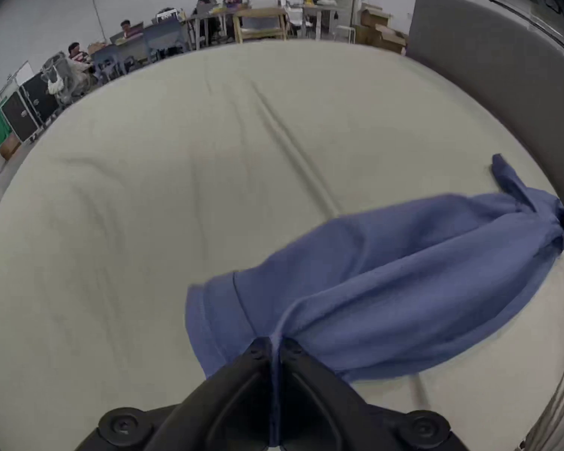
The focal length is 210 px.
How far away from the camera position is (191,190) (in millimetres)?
219

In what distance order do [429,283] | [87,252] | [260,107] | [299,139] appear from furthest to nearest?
[260,107] > [299,139] > [87,252] > [429,283]

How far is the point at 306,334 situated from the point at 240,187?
164mm

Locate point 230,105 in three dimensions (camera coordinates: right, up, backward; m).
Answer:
(-0.088, 0.213, -0.332)

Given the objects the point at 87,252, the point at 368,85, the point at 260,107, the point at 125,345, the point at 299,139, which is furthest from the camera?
the point at 368,85

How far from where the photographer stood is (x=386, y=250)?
0.368ft

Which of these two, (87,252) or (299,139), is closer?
(87,252)

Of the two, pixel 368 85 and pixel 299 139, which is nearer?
pixel 299 139

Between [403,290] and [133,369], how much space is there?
21.6cm

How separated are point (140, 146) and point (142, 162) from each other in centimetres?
5.2

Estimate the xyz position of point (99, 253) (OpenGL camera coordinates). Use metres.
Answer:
(-0.201, -0.025, -0.177)

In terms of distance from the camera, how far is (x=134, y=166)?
9.91 inches

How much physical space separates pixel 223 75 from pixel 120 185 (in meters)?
0.384

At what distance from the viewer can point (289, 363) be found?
7.0cm

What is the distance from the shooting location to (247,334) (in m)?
0.104

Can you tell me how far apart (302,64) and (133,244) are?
0.597 metres

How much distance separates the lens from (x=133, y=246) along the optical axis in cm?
18.1

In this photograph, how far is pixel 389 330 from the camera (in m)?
0.094

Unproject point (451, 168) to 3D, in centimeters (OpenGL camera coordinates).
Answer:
(26.4, 9.7, -26.0)

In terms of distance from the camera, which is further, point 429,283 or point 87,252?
point 87,252

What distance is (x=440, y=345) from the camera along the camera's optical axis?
90 millimetres

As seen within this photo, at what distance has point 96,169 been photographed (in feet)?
0.849

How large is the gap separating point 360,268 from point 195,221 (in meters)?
0.155
